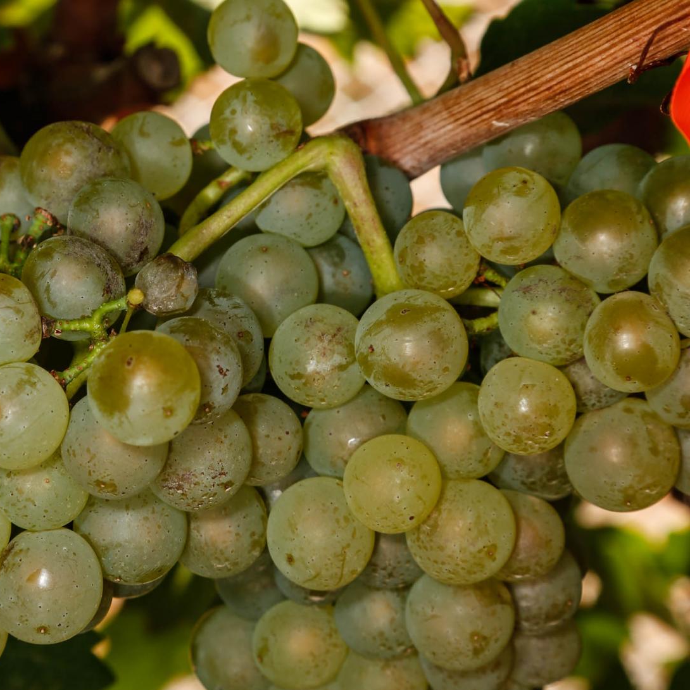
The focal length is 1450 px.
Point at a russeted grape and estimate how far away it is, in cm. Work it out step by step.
Position in the image: (144, 388)
Endpoints: (143, 330), (145, 444)
Span in the image = sqrt((145 - 143)**2 + (444 - 330)**2) = 114 px
Actual span ~ 1.3 cm
Distance = focal length * actual span / span in the image = 1450 * 1.3 / 114 = 16.5 cm
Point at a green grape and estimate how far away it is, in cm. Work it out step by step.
Position in the image: (622, 456)
Endpoints: (564, 457), (679, 455)
Span in the image = sqrt((679 - 564)**2 + (457 - 455)**2) = 115 px
Actual span ~ 1.5 cm
Distance = focal length * actual span / span in the image = 1450 * 1.5 / 115 = 18.9 cm
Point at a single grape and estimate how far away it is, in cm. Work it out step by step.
Position in the image: (47, 586)
Endpoints: (18, 637), (75, 533)
Span in the image = sqrt((75 - 18)**2 + (637 - 533)**2) = 119 px
Actual span ~ 1.5 cm
Distance = focal length * actual span / span in the image = 1450 * 1.5 / 119 = 18.3 cm
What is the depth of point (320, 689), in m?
0.22
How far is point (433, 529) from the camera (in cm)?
19.2
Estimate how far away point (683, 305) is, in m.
0.18
